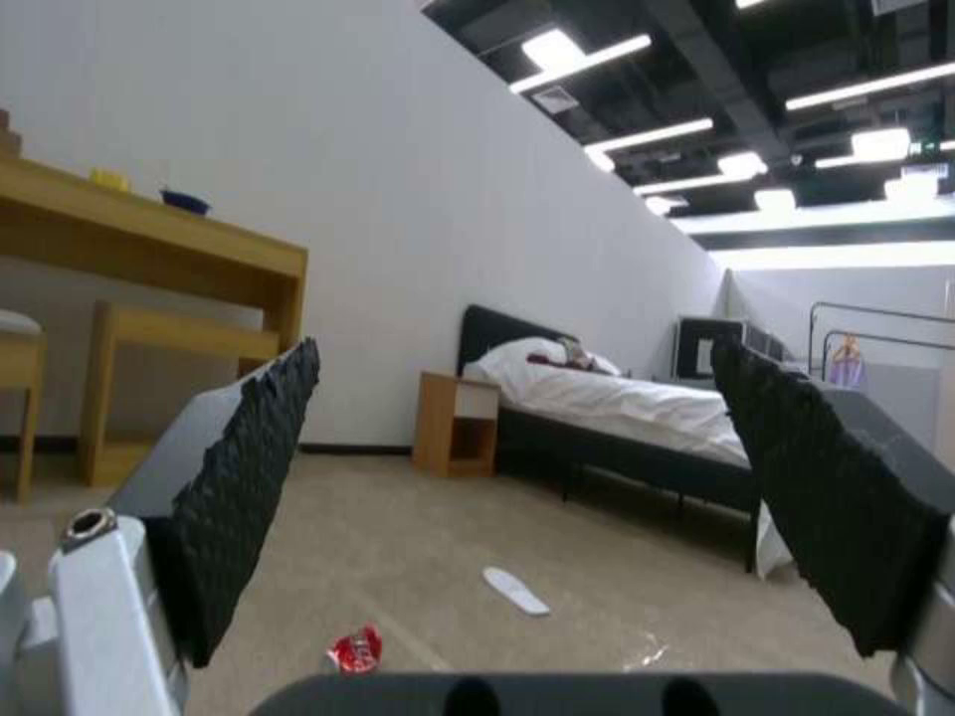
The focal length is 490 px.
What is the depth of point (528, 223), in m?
3.701
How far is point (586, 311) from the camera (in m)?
4.233
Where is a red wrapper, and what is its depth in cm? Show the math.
Position in the image: (356, 652)
Edge pixels: (335, 666), (381, 641)
Size in the image = sqrt((381 - 335)^2 + (666 - 641)^2) = 52 px
True size ≈ 10.0 cm
Depth = focal length * true size / size in the image = 490 * 10.0 / 52 = 94.2 cm
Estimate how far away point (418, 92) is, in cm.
297.0
